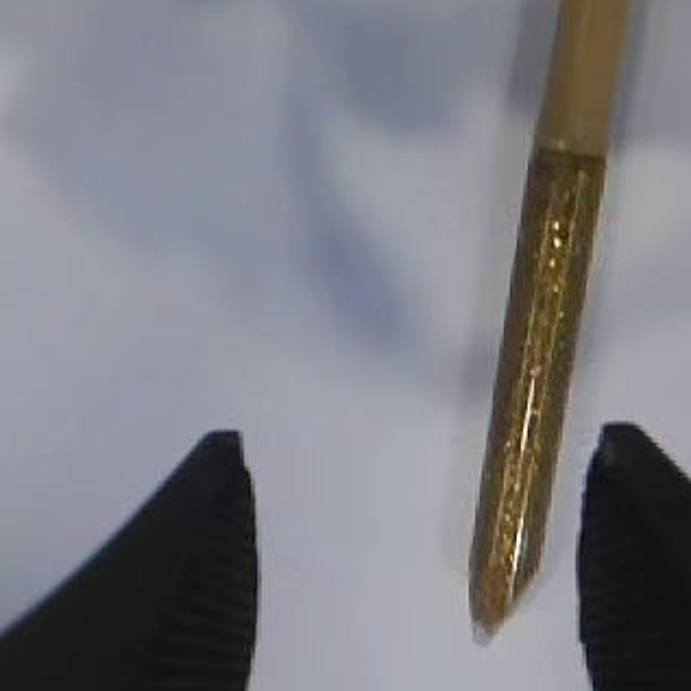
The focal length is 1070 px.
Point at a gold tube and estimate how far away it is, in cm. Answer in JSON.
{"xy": [559, 197], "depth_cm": 19.3}
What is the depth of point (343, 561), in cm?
23.0
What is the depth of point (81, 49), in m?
0.218
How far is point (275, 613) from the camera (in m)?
0.236
